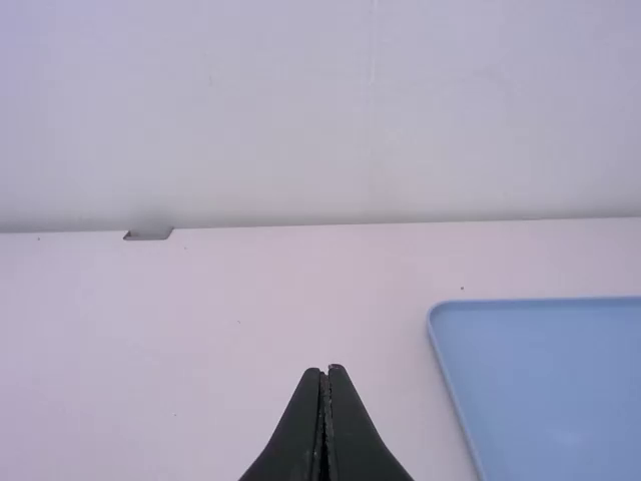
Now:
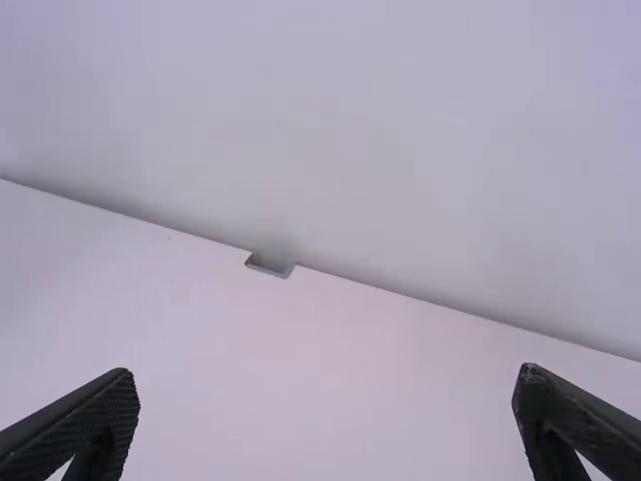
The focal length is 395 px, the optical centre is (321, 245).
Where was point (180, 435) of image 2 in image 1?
[80, 358]
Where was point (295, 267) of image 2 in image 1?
[173, 230]
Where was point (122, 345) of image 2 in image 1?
[0, 317]
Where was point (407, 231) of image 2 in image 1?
[260, 166]
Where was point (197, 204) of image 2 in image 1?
[62, 199]
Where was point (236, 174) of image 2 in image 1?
[95, 155]
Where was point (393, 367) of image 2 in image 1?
[274, 267]
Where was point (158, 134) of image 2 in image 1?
[3, 133]
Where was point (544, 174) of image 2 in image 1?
[343, 84]
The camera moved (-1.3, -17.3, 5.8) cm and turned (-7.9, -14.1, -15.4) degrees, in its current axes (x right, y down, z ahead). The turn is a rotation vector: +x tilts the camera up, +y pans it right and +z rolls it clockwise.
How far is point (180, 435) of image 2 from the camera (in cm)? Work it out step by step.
Match in image 1: (80, 358)
Lens distortion: small
Without the rotation = (80, 358) rotated by (7.9, 14.1, 15.4) degrees = (189, 245)
Disparity in y = 245 - 435 = -190 px
Pixels from centre = 245 - 245 = 0 px
Depth = (focal length × move down - pixels from centre × move ahead) / disparity = (395 × (-17.3) - 0 × 5.8) / (-190) = (-6833.5 - 0) / (-190) = -6833.5 / (-190) = 36.0 cm
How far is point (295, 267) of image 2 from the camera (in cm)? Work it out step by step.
Match in image 1: (173, 230)
Lens distortion: small
Without the rotation = (173, 230) rotated by (7.9, 14.1, 15.4) degrees = (290, 153)
Disparity in y = 153 - 267 = -114 px
Pixels from centre = 153 - 245 = -92 px
Depth = (focal length × move down - pixels from centre × move ahead) / disparity = (395 × (-17.3) - (-92) × 5.8) / (-114) = (-6833.5 - (-533.6)) / (-114) = -6299.9 / (-114) = 55.3 cm
